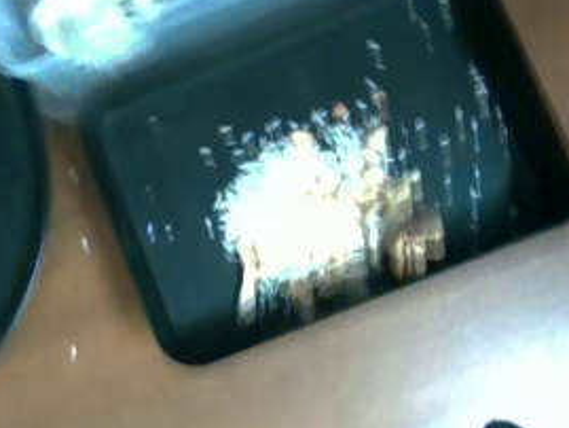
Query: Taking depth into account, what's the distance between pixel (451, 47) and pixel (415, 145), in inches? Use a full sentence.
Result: Between pixel (451, 47) and pixel (415, 145), the distance is 2.7 inches.
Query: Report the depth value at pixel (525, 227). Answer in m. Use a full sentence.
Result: Pixel (525, 227) sits 0.474 metres from the camera.
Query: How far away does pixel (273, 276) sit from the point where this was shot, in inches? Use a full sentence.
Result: Looking through the camera, pixel (273, 276) is about 17.9 inches away.
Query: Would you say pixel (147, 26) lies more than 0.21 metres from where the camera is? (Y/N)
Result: Y
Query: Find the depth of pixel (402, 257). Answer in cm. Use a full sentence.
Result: The distance between the lens and pixel (402, 257) is 44.9 centimetres.
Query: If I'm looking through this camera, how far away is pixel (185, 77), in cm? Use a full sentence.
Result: Along the camera's viewing axis, pixel (185, 77) is 46.0 centimetres out.
